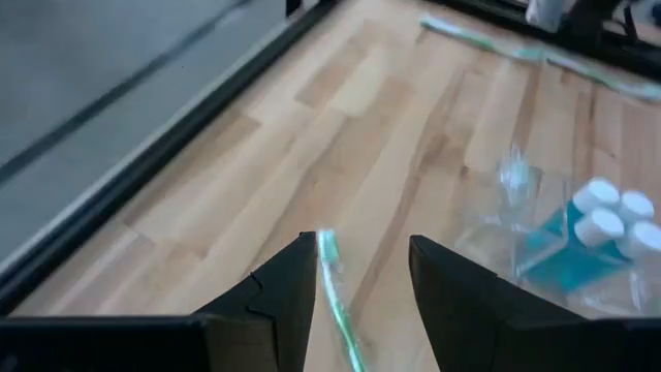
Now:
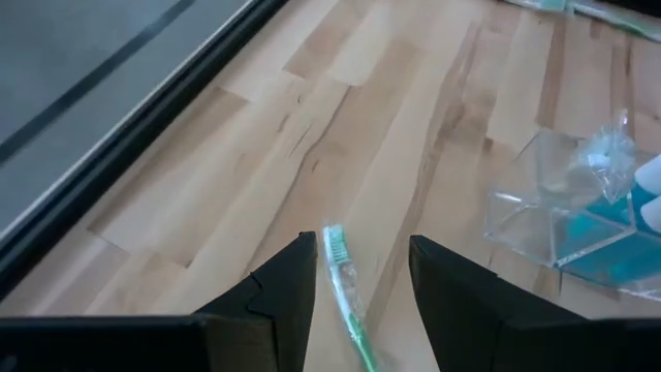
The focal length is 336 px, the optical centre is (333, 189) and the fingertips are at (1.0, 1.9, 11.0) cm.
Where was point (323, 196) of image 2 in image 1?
[321, 206]
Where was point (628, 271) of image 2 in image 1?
[571, 279]
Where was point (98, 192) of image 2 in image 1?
[133, 191]
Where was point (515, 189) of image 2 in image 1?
[485, 209]
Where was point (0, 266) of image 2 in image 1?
[50, 249]
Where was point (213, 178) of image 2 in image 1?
[228, 186]
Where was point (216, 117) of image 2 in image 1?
[233, 136]
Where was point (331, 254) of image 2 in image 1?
[324, 252]
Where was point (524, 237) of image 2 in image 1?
[490, 249]
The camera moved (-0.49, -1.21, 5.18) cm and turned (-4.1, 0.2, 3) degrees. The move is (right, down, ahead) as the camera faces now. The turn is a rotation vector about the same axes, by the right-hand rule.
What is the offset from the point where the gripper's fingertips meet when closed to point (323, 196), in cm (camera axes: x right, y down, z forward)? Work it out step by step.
Same point in image 1: (321, 206)
Lens distortion: small
Corrected for the turn = (321, 206) rotated by (4.1, -0.2, -3) degrees = (320, 183)
Parallax in y = 183 − 196 = -13 px
Pixels from centre = 183 − 189 = -6 px
Depth = (focal length × move down − pixels from centre × move ahead) / parallax = (336 × (-1.21) − (-6) × 5.18) / (-13) = (-406.56 − (-31.08)) / (-13) = -375.48 / (-13) = 28.9 cm
Right of the camera = (x − centre x) × depth / focal length = (323 − 333) × 28.9 / 336 = -0.9 cm
Down from the camera = (y − centre y) × depth / focal length = (196 − 189) × 28.9 / 336 = 0.6 cm
From the fingertips = (right, down, depth) − fingertips = (-0.9, 0.6, 28.9) − (1.0, 1.9, 11.0) = (-1.9, -1.3, 17.9) cm
Is that point where the fingertips would close? no
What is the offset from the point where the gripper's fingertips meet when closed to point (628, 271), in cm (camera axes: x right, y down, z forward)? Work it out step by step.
Same point in image 1: (571, 279)
Lens distortion: small
Corrected for the turn = (571, 279) rotated by (4.1, -0.2, -3) degrees = (569, 241)
Parallax in x = 569 − 628 = -59 px
Pixels from centre = 569 − 333 = 236 px
Depth = (focal length × move right − pixels from centre × move ahead) / parallax = (336 × (-0.49) − 236 × 5.18) / (-59) = (-164.64 − 1222.48) / (-59) = -1387.12 / (-59) = 23.5 cm
Right of the camera ≈ 21.0 cm
Down from the camera ≈ 5.8 cm
From the fingertips = (right, down, depth) − fingertips = (21.0, 5.8, 23.5) − (1.0, 1.9, 11.0) = (20.0, 3.9, 12.5) cm
Is that point where the fingertips would close? no
